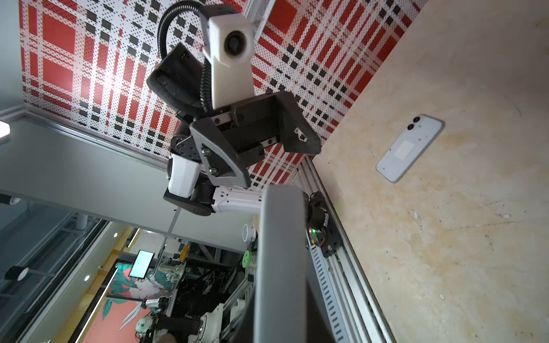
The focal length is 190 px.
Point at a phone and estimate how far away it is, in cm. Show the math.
Pixel: (424, 127)
Opposite edges: (398, 136), (420, 155)
Apparent size = √((420 - 398)² + (155 - 136)²) = 29 px
Physical size ≈ 6.4 cm
Distance = focal length × physical size / apparent size = 190 × 6.4 / 29 = 41.9 cm
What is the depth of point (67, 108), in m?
0.633
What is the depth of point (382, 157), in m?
0.486
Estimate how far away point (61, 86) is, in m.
0.599
